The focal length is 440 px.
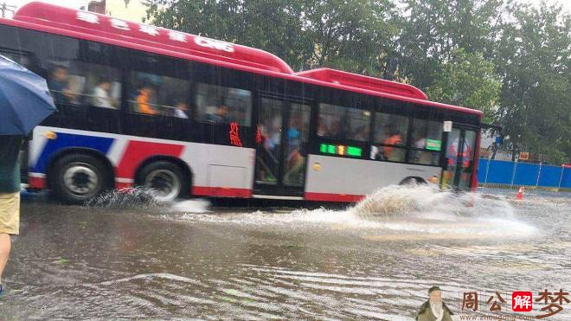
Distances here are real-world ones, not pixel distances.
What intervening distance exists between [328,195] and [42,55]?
666cm

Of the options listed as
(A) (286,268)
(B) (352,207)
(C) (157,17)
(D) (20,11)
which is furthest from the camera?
(C) (157,17)

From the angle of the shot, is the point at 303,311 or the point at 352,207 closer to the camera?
the point at 303,311

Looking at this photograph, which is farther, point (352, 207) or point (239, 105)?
point (352, 207)

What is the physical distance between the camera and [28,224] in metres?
6.36

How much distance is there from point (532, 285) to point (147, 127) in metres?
6.97

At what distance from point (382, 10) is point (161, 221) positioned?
2257 cm

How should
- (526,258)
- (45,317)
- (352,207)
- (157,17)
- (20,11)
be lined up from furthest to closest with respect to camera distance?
1. (157,17)
2. (352,207)
3. (20,11)
4. (526,258)
5. (45,317)

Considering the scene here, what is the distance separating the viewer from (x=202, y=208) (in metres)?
9.39

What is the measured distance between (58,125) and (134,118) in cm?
133

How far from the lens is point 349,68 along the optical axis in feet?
80.1

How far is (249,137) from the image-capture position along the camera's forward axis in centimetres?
960

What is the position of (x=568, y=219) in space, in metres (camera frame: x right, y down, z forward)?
(8.73, 1.81, 13.54)

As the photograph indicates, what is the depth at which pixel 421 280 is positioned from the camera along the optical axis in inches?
197

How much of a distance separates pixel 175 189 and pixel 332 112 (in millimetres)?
4077

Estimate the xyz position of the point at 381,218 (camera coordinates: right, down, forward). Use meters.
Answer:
(2.21, 1.33, 10.07)

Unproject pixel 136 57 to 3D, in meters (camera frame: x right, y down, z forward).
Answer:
(-2.89, -2.00, 8.52)

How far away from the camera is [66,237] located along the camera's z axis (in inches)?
227

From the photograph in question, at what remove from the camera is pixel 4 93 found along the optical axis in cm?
318

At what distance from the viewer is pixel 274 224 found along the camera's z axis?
803cm

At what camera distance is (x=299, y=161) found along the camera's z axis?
10.2 metres

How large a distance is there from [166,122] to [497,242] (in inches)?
262

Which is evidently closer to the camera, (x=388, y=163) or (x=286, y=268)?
(x=286, y=268)
